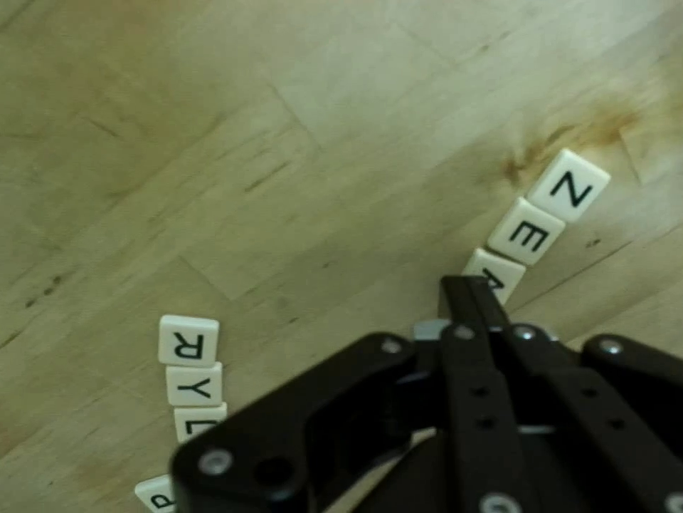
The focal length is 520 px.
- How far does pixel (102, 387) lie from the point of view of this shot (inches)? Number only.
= 7.5
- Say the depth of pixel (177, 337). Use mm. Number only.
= 175
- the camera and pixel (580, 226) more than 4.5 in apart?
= Yes.
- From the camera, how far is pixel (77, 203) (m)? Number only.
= 0.153
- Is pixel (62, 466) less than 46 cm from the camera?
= Yes.
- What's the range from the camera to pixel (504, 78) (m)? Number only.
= 0.142
